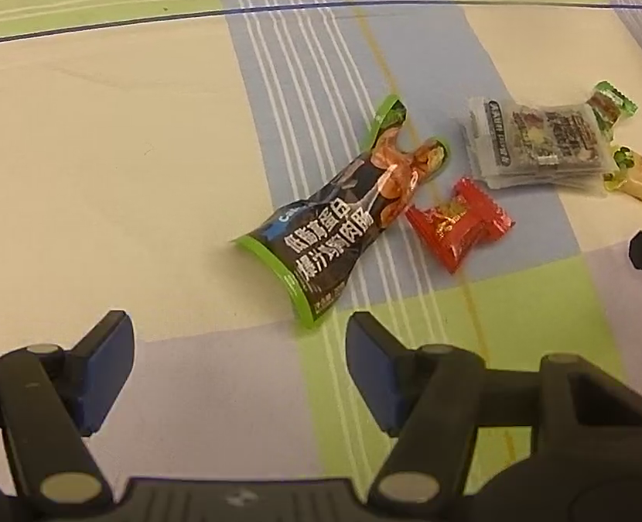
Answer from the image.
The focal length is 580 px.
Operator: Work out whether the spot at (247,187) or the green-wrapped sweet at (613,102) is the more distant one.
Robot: green-wrapped sweet at (613,102)
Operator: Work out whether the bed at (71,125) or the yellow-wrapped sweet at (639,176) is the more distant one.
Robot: yellow-wrapped sweet
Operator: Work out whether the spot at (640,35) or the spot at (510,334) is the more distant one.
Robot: spot at (640,35)
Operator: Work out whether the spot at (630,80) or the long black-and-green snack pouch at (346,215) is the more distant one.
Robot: spot at (630,80)
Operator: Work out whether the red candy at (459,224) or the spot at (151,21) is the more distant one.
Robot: spot at (151,21)
